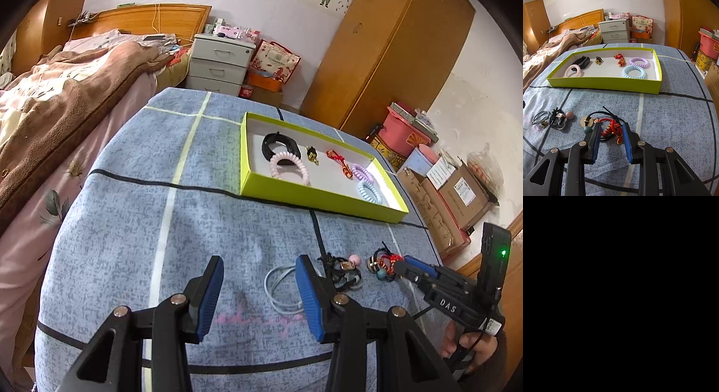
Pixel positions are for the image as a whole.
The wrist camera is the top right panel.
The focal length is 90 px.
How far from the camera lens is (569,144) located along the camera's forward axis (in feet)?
0.388

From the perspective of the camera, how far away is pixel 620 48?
257 mm

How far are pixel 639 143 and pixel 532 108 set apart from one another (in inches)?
10.76

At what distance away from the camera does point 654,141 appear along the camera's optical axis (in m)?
0.116

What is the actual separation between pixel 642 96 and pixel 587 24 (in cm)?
187.7

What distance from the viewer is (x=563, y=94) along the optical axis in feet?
0.633

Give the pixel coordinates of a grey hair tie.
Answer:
[540,117]

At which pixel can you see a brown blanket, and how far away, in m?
(539, 60), 0.718 m

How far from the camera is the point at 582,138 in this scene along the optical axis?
12.5cm

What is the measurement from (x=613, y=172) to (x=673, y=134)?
9.9cm

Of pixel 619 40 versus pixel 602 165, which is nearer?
pixel 602 165

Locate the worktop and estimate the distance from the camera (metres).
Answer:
(673, 115), 0.137 metres

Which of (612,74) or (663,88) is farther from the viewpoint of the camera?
(612,74)

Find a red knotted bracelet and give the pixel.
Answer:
(612,129)

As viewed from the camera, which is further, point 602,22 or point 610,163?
point 602,22

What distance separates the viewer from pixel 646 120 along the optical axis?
139 mm

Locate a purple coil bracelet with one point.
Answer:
(639, 61)

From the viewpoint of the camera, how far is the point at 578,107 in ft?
0.533

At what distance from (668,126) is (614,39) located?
4.550ft

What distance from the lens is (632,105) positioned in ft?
0.522

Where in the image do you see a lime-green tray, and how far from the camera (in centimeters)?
(605, 87), 17.9 centimeters

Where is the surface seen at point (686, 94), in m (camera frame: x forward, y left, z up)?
(0.161, -0.135, 0.008)

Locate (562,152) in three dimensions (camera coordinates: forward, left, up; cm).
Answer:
(6.1, 5.0, -4.8)
